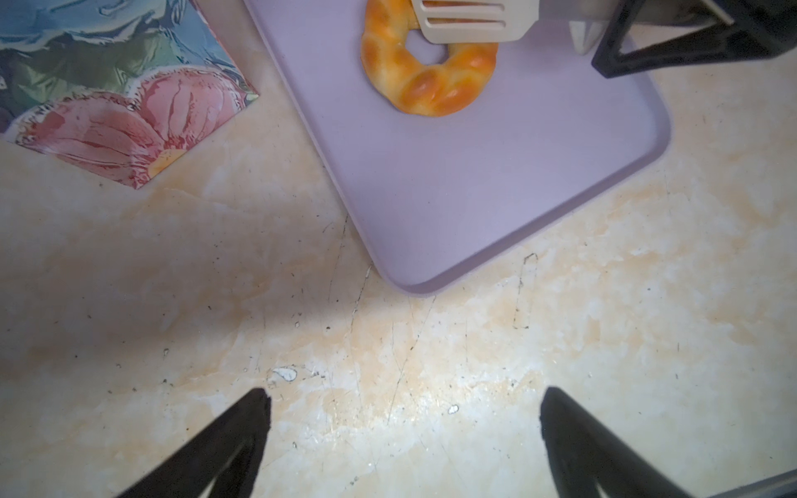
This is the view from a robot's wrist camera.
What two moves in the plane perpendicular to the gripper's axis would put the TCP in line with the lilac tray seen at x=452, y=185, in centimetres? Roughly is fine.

Move the gripper 4 cm to the right and 3 cm up.

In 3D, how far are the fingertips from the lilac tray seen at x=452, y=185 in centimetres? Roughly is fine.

That's about 16 cm.

